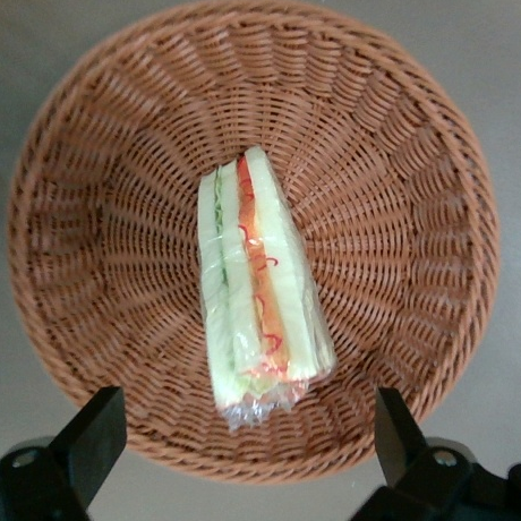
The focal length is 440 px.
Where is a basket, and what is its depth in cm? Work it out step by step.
Position in the image: (396, 124)
Endpoints: (8, 240), (498, 240)
Span in the image = 498 - 8 = 490 px
Actual span ≈ 29.1 cm
Depth = focal length × actual span / span in the image = 440 × 29.1 / 490 = 26.1 cm
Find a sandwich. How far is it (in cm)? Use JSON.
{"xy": [255, 300], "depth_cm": 20.9}
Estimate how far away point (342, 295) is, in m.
0.30
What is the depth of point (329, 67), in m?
0.26
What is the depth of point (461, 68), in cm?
28.8
